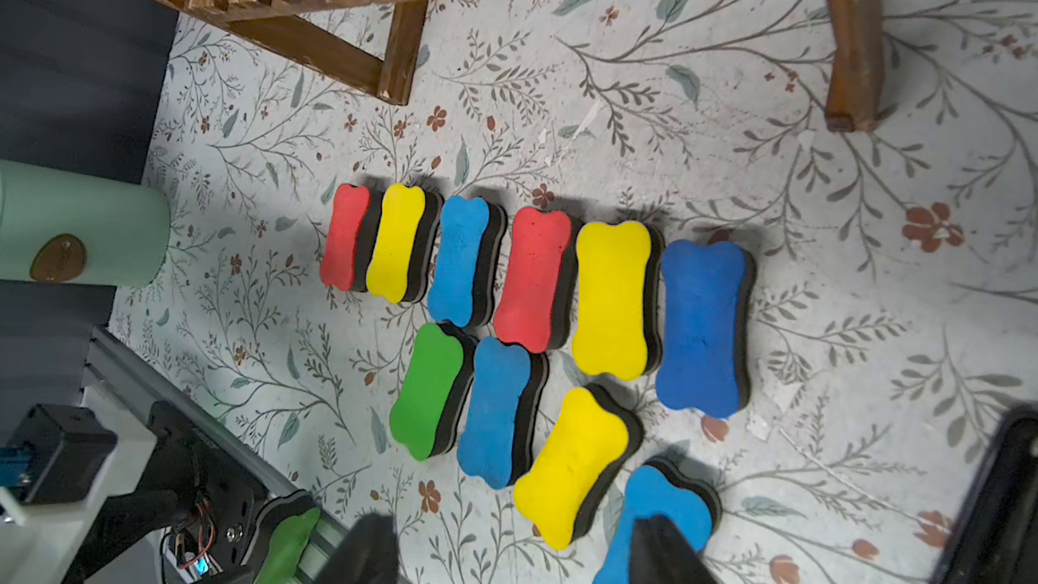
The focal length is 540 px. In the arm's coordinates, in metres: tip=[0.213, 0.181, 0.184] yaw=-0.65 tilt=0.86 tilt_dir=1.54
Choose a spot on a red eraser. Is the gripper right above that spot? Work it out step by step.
Red eraser: pixel (538, 280)
Where the gripper would land: (747, 431)
Offset right in the picture ≈ -0.095 m
Offset up in the picture ≈ 0.067 m
Picture right, in the arm's axes = (cos(yaw), sin(yaw)) = (cos(-0.65), sin(-0.65)) = (0.796, -0.605)
Picture up, in the arm's axes = (-sin(yaw), cos(yaw)) = (0.605, 0.796)
Move = offset right · picture right + offset up · picture up = -0.095 · (0.796, -0.605) + 0.067 · (0.605, 0.796) = (-0.035, 0.111) m
Target = tip + move = (0.213, 0.181) + (-0.035, 0.111) = (0.178, 0.292) m
Length of the move = √((-0.035)² + 0.111²) = 0.116 m
Lined up (within 0.02 m)? 0.116 ≥ 0.02, so no
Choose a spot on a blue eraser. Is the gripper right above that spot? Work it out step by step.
Blue eraser: pixel (709, 273)
Where the gripper would land: (747, 431)
Offset right in the picture ≈ -0.006 m
Offset up in the picture ≈ 0.064 m
Picture right, in the arm's axes = (cos(yaw), sin(yaw)) = (cos(-0.65), sin(-0.65)) = (0.796, -0.605)
Picture up, in the arm's axes = (-sin(yaw), cos(yaw)) = (0.605, 0.796)
Move = offset right · picture right + offset up · picture up = -0.006 · (0.796, -0.605) + 0.064 · (0.605, 0.796) = (0.034, 0.055) m
Target = tip + move = (0.213, 0.181) + (0.034, 0.055) = (0.247, 0.236) m
Length of the move = √(0.034² + 0.055²) = 0.065 m
Lined up (within 0.02 m)? 0.065 ≥ 0.02, so no
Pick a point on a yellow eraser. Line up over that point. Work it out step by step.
Yellow eraser: pixel (598, 433)
Where the gripper would land: (747, 431)
Offset right in the picture ≈ -0.063 m
Offset up in the picture ≈ -0.003 m
Picture right, in the arm's axes = (cos(yaw), sin(yaw)) = (cos(-0.65), sin(-0.65)) = (0.796, -0.605)
Picture up, in the arm's axes = (-sin(yaw), cos(yaw)) = (0.605, 0.796)
Move = offset right · picture right + offset up · picture up = -0.063 · (0.796, -0.605) + (-0.003) · (0.605, 0.796) = (-0.052, 0.036) m
Target = tip + move = (0.213, 0.181) + (-0.052, 0.036) = (0.161, 0.217) m
Length of the move = √((-0.052)² + 0.036²) = 0.063 m
Already lined up (within 0.02 m)? 0.063 ≥ 0.02, so no
